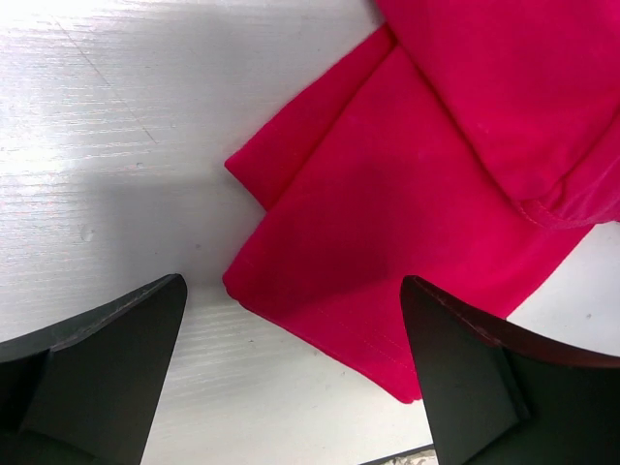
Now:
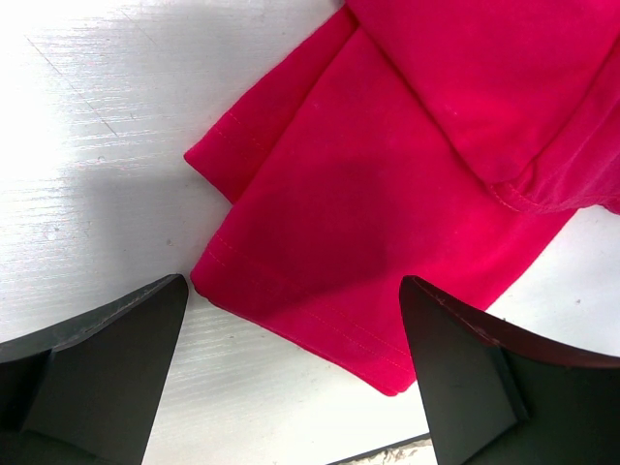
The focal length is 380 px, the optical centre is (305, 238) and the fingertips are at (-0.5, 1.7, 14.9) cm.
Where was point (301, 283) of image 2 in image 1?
[324, 287]
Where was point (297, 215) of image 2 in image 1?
[328, 222]
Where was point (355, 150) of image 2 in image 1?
[386, 162]
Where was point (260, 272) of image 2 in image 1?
[287, 277]
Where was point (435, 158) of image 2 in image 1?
[463, 173]
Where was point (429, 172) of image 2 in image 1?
[456, 186]
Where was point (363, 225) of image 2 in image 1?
[388, 233]
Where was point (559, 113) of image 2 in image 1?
[589, 134]
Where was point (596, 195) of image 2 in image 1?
[614, 211]
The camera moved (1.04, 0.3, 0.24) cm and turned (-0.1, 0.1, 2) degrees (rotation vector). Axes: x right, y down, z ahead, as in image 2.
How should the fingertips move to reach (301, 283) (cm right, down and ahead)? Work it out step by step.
Same point in image 1: (324, 287)
Lens distortion: small
Corrected for the turn = (324, 287) rotated by (0.1, -0.1, -2) degrees = (325, 286)
Disparity in x = 325 - 301 = 24 px
Pixels from centre = 325 - 305 = 20 px
Depth = (focal length * move right - pixels from centre * move ahead) / disparity = (380 * 1.04 - 20 * 0.24) / 24 = (395.2 - 4.8) / 24 = 390.4 / 24 = 16.3 cm
Right of the camera = (x - centre x) * depth / focal length = (301 - 305) * 16.3 / 380 = -0.2 cm
Down from the camera = (y - centre y) * depth / focal length = (283 - 238) * 16.3 / 380 = 1.9 cm
From the fingertips = (right, down, depth) - fingertips = (-0.2, 1.9, 16.3) - (-0.5, 1.7, 14.9) = (0.3, 0.2, 1.4) cm
Would the fingertips close on that exact spot? maybe
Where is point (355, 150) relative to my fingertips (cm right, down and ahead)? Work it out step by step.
Same point in image 1: (386, 162)
Lens distortion: small
Corrected for the turn = (386, 162) rotated by (0.1, -0.1, -2) degrees = (383, 159)
Disparity in x = 383 - 355 = 28 px
Pixels from centre = 383 - 305 = 78 px
Depth = (focal length * move right - pixels from centre * move ahead) / disparity = (380 * 1.04 - 78 * 0.24) / 28 = (395.2 - 18.72) / 28 = 376.48 / 28 = 13.4 cm
Right of the camera = (x - centre x) * depth / focal length = (355 - 305) * 13.4 / 380 = 1.8 cm
Down from the camera = (y - centre y) * depth / focal length = (150 - 238) * 13.4 / 380 = -3.1 cm
From the fingertips = (right, down, depth) - fingertips = (1.8, -3.1, 13.4) - (-0.5, 1.7, 14.9) = (2.3, -4.8, -1.5) cm
Would the fingertips close on that exact spot? no
